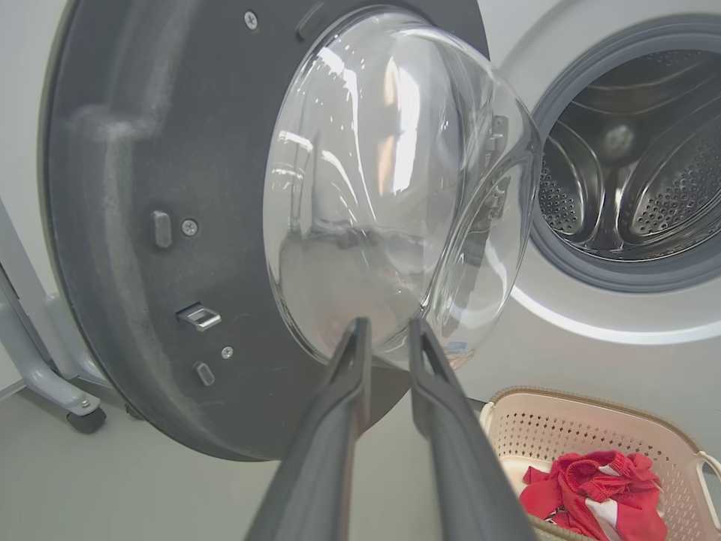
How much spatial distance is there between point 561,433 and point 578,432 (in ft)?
0.079

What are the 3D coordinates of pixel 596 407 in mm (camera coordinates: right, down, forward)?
(334, 195, 498)

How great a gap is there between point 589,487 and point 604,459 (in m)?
0.044

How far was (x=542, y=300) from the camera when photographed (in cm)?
53.6

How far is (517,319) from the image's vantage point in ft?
1.810

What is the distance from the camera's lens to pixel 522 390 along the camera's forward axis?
0.527m

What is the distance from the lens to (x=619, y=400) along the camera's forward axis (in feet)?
1.744

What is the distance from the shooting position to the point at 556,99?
42.3 centimetres

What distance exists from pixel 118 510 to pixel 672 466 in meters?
0.757

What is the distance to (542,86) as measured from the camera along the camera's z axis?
424 millimetres

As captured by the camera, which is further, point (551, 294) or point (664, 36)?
point (551, 294)

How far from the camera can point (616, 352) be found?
50.1cm

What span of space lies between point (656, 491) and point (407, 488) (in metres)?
0.315

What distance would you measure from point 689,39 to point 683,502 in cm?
53.3

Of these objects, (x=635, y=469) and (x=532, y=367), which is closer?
(x=635, y=469)

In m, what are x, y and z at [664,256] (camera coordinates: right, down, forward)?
(0.405, -0.018, 0.459)

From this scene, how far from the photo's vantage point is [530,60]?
41.8cm

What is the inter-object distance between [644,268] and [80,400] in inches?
40.12

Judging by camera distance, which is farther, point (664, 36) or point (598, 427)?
point (598, 427)

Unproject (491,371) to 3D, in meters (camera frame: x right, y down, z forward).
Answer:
(0.224, 0.174, 0.616)

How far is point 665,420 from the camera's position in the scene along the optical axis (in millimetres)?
458
